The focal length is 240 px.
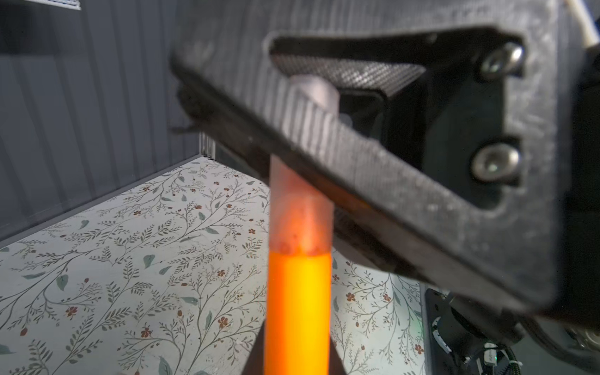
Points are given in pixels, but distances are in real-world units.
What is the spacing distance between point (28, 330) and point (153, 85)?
51.4 centimetres

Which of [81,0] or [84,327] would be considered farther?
[81,0]

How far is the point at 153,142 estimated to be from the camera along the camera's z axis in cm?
64.6

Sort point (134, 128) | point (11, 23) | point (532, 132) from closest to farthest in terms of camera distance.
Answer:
1. point (532, 132)
2. point (11, 23)
3. point (134, 128)

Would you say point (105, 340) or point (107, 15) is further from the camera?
point (107, 15)

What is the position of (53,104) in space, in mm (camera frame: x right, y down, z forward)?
(-453, -143, 421)

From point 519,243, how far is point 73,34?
642 mm

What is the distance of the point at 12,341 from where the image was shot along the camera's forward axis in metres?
0.282

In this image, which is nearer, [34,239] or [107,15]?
[34,239]

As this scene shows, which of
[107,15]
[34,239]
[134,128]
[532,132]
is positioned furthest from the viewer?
[134,128]

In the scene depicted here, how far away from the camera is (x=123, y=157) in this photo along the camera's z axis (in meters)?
0.579

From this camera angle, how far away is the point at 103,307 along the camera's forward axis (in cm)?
34.0

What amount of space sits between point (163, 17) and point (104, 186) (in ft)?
1.325

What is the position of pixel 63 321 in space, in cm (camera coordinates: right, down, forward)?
(-33.1, 17.5, 31.4)

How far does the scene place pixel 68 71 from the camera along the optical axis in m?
0.427

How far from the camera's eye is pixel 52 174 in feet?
1.482

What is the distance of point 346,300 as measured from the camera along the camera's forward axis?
0.449m

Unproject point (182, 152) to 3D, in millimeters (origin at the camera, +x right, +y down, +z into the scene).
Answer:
(-382, -106, 759)

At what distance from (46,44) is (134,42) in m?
0.160

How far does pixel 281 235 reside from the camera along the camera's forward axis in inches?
2.06

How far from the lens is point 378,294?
1.565 ft

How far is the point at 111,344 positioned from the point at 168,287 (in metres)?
0.098

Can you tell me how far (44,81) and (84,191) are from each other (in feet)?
0.718
